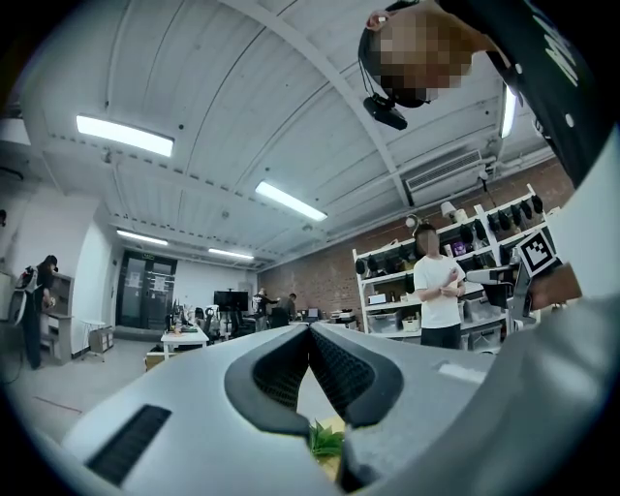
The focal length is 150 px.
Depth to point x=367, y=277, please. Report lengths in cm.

242.3 centimeters

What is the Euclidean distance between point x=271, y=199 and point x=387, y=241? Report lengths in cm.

236.0 centimeters

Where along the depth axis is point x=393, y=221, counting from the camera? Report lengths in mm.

2710 millimeters

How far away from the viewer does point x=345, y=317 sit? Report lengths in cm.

259.6 centimeters

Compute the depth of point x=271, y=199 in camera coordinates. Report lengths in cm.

241.5 centimeters

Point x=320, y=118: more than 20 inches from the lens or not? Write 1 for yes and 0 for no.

1

